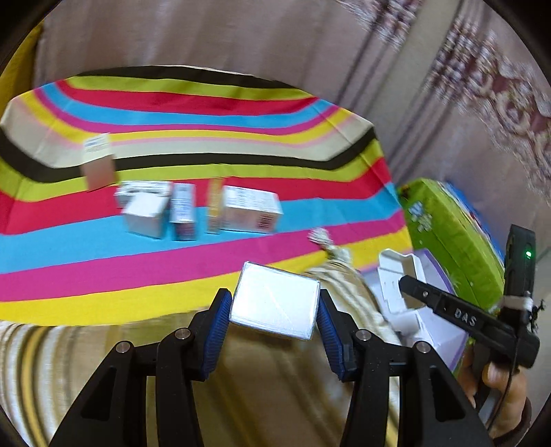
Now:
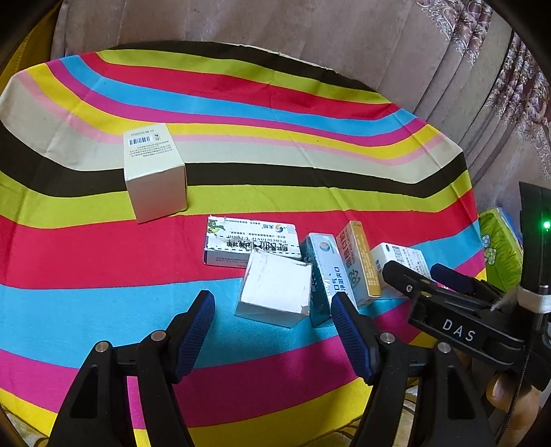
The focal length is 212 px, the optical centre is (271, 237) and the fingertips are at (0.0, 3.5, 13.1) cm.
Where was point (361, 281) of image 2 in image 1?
[206, 207]
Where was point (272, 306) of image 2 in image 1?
[137, 214]
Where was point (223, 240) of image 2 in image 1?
[126, 190]
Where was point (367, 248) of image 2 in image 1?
[220, 191]
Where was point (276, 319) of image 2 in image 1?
[144, 228]
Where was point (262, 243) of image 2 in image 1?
[146, 190]
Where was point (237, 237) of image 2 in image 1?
[134, 188]
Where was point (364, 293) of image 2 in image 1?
[207, 215]
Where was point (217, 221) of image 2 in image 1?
[126, 182]
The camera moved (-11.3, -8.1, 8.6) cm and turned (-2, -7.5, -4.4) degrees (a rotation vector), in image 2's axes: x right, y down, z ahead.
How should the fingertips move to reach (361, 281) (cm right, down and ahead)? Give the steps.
In image 1: (206, 207)
Lens distortion: too large to triangulate
Depth: about 15.9 cm
Right of the camera: about 7.3 cm
Down from the camera: about 3.6 cm
From the fingertips = (right, down, depth) - fingertips = (7.3, 3.6, 15.9) - (0.0, 3.5, 13.1) = (7.3, 0.1, 2.8) cm
Is that point where the fingertips would close? no
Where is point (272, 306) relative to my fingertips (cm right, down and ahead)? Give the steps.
In image 1: (137, 214)
Lens distortion: too large to triangulate
Depth: about 11.9 cm
Right of the camera: about 0.0 cm
Down from the camera: about 4.1 cm
From the fingertips = (right, down, depth) - fingertips = (0.0, 4.1, 11.9) - (0.0, 3.5, 13.1) = (0.0, 0.6, -1.2) cm
Is that point where the fingertips would close? yes
